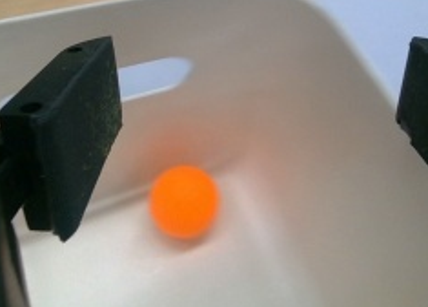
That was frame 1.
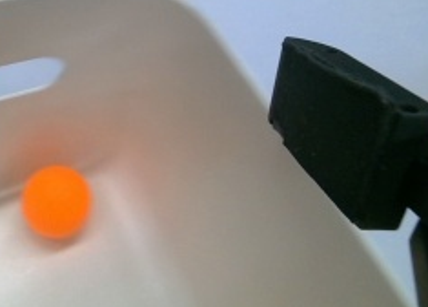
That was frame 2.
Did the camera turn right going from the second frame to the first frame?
No.
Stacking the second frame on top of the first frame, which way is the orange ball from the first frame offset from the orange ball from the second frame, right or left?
Right.
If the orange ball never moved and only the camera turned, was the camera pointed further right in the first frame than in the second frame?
No.
